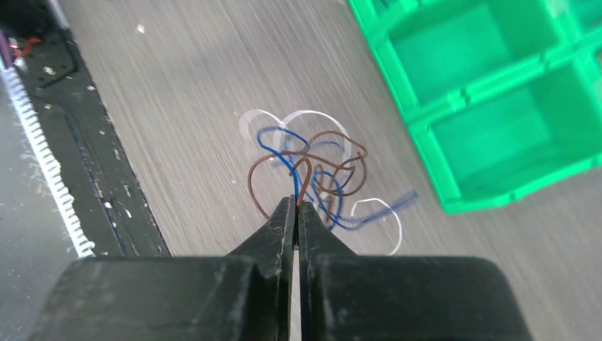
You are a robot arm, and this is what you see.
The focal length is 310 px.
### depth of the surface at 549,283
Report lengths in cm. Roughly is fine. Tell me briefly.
That's 39 cm.

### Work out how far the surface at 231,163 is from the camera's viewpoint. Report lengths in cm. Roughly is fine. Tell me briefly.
That's 43 cm.

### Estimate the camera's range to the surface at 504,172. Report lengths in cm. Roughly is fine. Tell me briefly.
Roughly 40 cm from the viewpoint.

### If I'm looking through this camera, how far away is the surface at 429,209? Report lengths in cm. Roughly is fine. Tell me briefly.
About 41 cm from the camera.

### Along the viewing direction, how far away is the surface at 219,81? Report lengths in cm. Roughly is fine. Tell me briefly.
That's 44 cm.

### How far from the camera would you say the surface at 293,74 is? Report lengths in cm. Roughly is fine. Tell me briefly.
About 43 cm.

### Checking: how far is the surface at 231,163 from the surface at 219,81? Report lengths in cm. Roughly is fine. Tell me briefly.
I get 12 cm.

